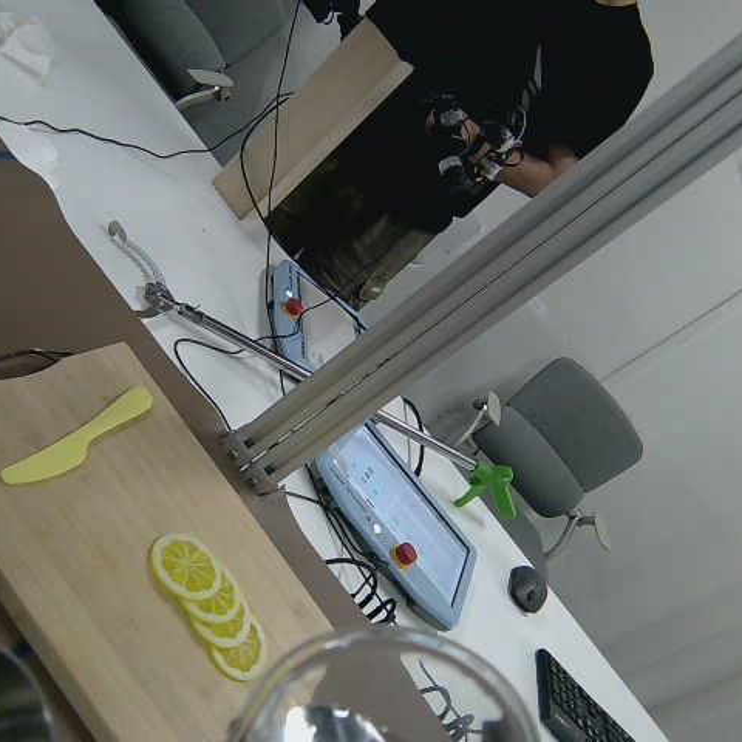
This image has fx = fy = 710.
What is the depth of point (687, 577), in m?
2.490
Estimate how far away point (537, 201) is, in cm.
54.1
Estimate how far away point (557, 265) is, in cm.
54.5
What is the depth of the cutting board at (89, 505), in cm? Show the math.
True size ≈ 29.2 cm
Opposite edges: (1, 380), (236, 714)
Size in pixels = √((236 − 1)² + (714 − 380)²) = 408 px
Depth = focal length × true size / size in pixels = 710 × 29.2 / 408 = 50.8 cm
